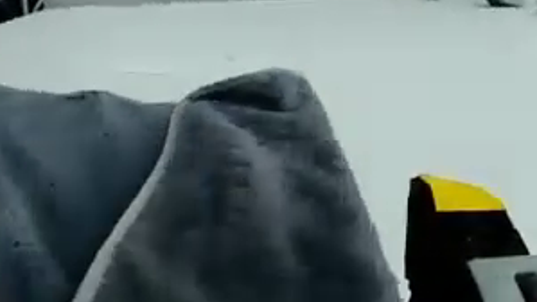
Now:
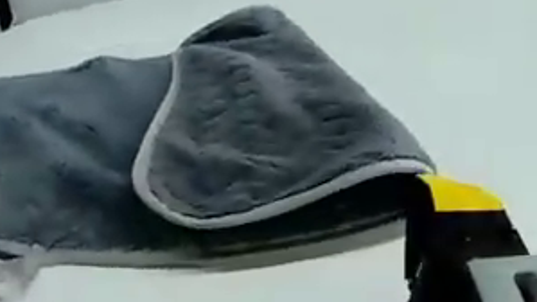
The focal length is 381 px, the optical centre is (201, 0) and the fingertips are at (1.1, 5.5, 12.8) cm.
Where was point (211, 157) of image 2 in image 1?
[168, 294]
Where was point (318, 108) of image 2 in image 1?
[313, 254]
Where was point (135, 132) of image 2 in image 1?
[102, 220]
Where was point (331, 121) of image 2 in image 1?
[321, 279]
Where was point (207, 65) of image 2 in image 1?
[205, 143]
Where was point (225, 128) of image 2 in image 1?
[196, 253]
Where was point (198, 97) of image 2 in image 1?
[179, 196]
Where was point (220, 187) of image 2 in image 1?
out of view
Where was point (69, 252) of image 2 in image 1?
out of view
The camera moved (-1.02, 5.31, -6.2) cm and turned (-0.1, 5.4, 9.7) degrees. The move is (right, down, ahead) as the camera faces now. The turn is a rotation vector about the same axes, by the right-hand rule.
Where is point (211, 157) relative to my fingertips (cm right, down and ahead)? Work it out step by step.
In image 1: (168, 294)
Lens distortion: too large to triangulate
Depth by eye ≈ 20.2 cm
Right of the camera ≈ 0.5 cm
Down from the camera ≈ 8.8 cm
Offset = (right, down, depth) − fingertips = (0.5, 8.8, 20.2) − (1.1, 5.5, 12.8) = (-0.6, 3.3, 7.4) cm
If I closed now, would that point be between the fingertips? no
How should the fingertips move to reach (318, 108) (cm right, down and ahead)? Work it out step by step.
In image 1: (313, 254)
Lens distortion: too large to triangulate
Depth by eye ≈ 22.8 cm
Right of the camera ≈ 7.5 cm
Down from the camera ≈ 6.9 cm
Offset = (right, down, depth) − fingertips = (7.5, 6.9, 22.8) − (1.1, 5.5, 12.8) = (6.4, 1.4, 10.0) cm
If I closed now, would that point be between the fingertips? no
